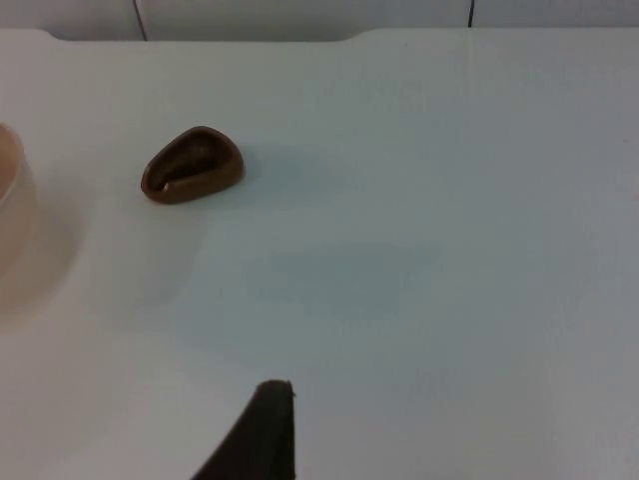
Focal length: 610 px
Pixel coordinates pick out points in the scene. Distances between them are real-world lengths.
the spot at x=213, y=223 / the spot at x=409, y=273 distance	17.8 centimeters.
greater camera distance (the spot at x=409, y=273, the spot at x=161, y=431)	The spot at x=409, y=273.
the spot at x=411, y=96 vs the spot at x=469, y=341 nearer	The spot at x=469, y=341.
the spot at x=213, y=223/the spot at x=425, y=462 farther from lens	The spot at x=213, y=223.
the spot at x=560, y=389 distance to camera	41.9 centimeters.
